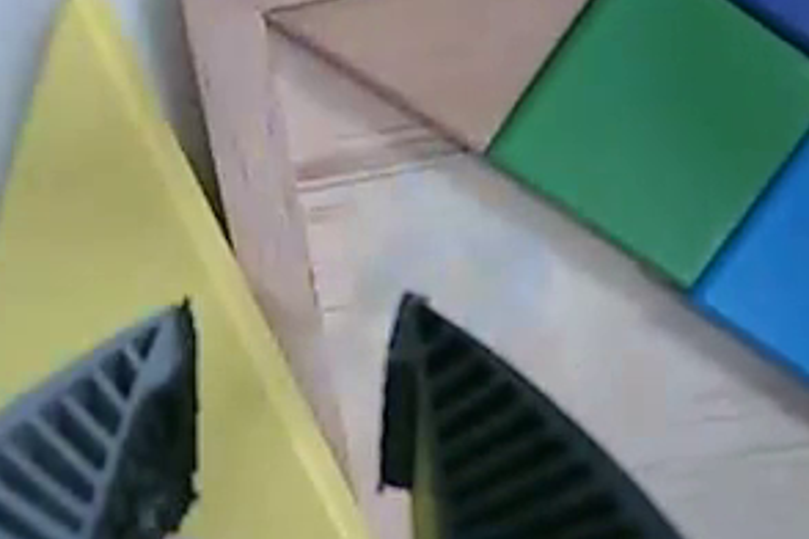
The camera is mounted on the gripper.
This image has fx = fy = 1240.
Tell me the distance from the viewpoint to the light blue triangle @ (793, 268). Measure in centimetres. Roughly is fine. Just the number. 17
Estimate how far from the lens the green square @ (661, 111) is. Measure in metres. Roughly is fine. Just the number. 0.16
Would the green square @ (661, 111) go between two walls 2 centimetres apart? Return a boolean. false
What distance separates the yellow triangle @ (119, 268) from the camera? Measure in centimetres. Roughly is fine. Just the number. 17
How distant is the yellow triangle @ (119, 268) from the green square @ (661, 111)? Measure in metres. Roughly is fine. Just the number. 0.08
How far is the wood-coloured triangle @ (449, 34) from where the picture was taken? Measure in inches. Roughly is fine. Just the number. 6
